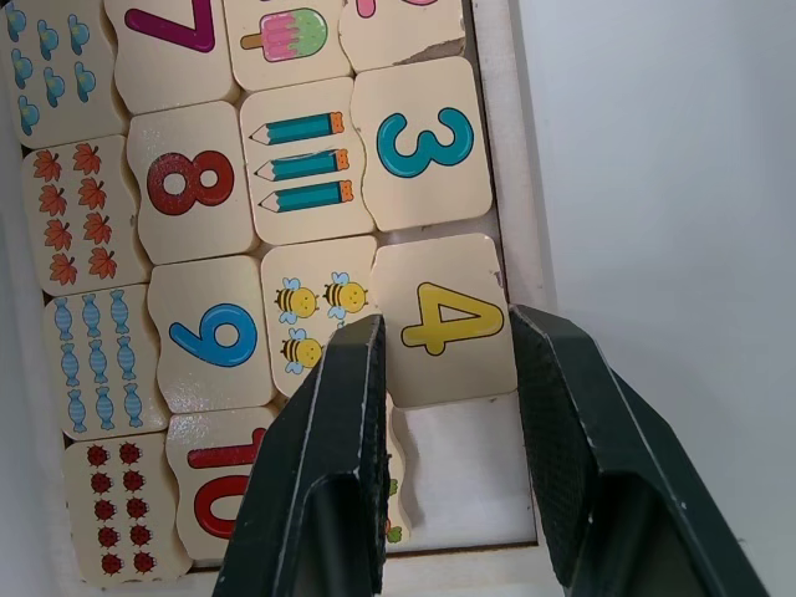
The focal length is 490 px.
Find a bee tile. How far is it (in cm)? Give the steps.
Location: (312, 319)
Endpoints: (267, 323), (377, 310)
Span in the image = √((377 - 267)² + (323 - 310)²) = 111 px
Physical span ≈ 2.6 cm
Depth = focal length · physical span / span in the image = 490 · 2.6 / 111 = 11.5 cm
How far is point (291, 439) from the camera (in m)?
0.066
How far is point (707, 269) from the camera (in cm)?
10.6
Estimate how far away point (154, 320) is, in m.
0.115
